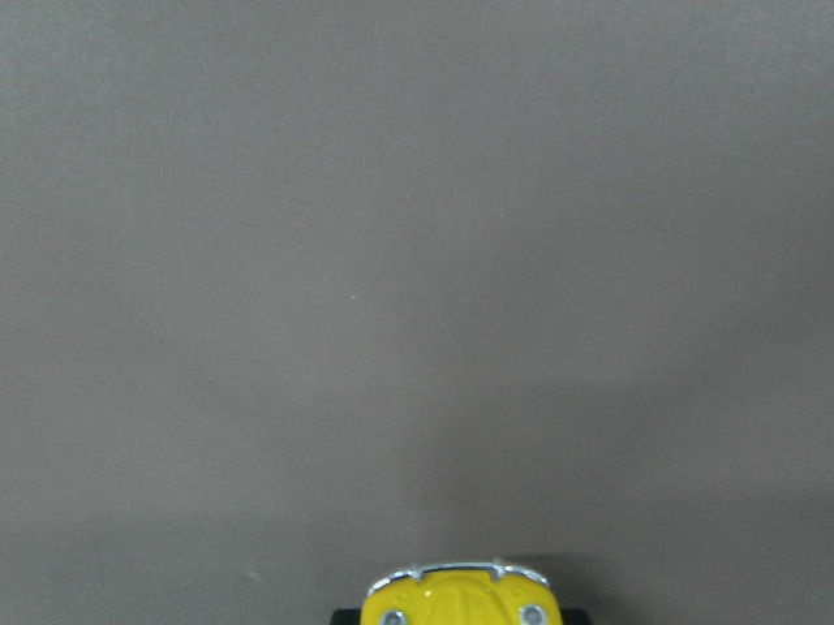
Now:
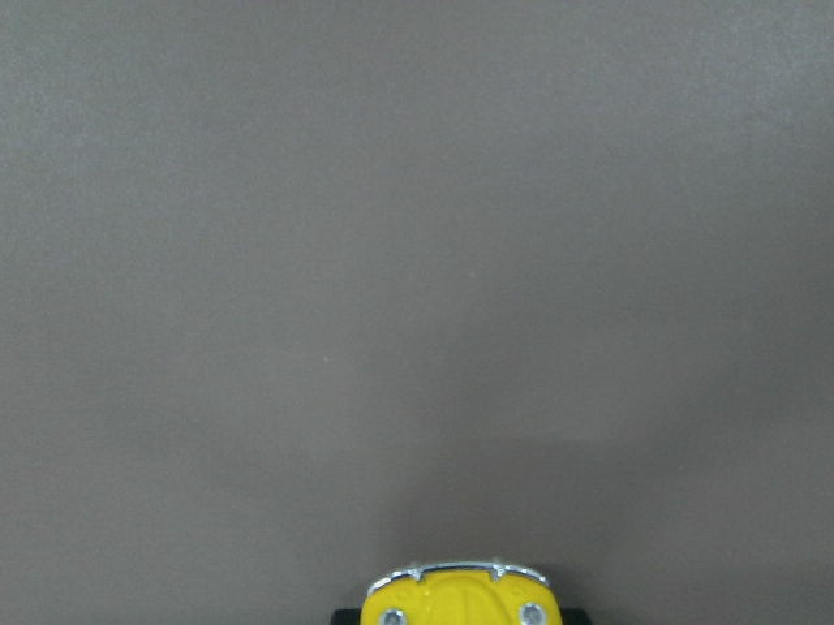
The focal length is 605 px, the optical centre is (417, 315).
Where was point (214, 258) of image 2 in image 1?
[242, 191]
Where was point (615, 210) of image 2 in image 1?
[649, 152]
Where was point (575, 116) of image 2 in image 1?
[614, 51]
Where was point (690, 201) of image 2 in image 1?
[725, 145]
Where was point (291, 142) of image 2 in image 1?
[320, 72]
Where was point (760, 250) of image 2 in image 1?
[791, 198]
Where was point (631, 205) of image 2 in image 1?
[665, 147]
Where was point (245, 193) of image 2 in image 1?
[273, 125]
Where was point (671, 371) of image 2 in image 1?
[692, 316]
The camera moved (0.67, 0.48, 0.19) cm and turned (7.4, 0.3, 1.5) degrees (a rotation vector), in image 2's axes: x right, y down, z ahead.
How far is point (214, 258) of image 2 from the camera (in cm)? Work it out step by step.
Same point in image 1: (242, 191)
Lens distortion: small
With the camera's turn undone = (242, 191) rotated by (-7.4, -0.3, -1.5) degrees = (239, 275)
Shift in x = 239 - 214 = 25 px
Pixels from centre = 239 - 417 = -178 px
Depth = (focal length × move right - pixels from centre × move ahead) / shift = (605 × 0.67 - (-178) × 0.19) / 25 = (405.35 - (-33.82)) / 25 = 439.17 / 25 = 17.6 cm
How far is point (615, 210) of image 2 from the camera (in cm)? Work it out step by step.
Same point in image 1: (649, 152)
Lens distortion: small
With the camera's turn undone = (649, 152) rotated by (-7.4, -0.3, -1.5) degrees = (636, 228)
Shift in x = 636 - 615 = 21 px
Pixels from centre = 636 - 417 = 219 px
Depth = (focal length × move right - pixels from centre × move ahead) / shift = (605 × 0.67 - 219 × 0.19) / 21 = (405.35 - 41.61) / 21 = 363.74 / 21 = 17.3 cm
